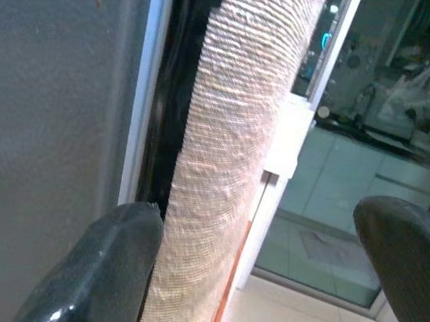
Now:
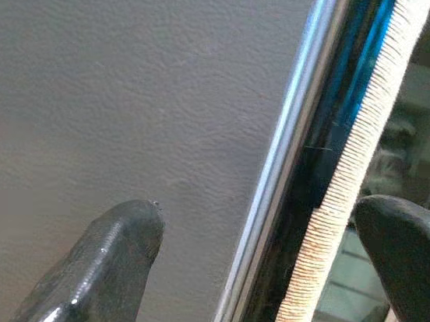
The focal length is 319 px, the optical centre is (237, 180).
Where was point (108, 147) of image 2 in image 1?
out of view
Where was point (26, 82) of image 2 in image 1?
out of view
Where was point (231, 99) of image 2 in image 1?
out of view
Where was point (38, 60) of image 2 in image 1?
out of view
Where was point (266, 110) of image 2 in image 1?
out of view
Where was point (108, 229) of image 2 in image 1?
on the gripper
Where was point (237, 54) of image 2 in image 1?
out of view
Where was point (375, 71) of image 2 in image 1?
out of view
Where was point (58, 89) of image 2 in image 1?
out of view
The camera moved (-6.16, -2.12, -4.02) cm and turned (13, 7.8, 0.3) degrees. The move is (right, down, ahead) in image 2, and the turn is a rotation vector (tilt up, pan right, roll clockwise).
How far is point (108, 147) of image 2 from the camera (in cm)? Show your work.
In image 1: out of view, so can't triangulate
Depth: about 14.1 cm
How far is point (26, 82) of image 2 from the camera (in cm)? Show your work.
In image 1: out of view, so can't triangulate
Depth: about 14.0 cm
